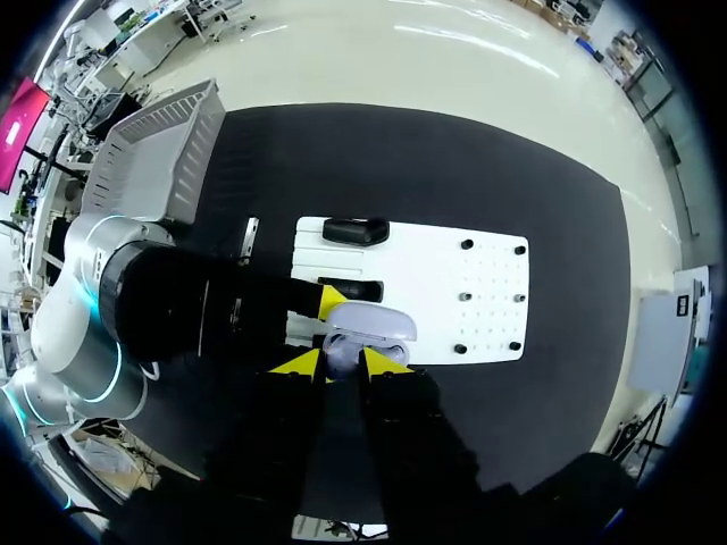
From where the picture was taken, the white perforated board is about 24.6 cm away.
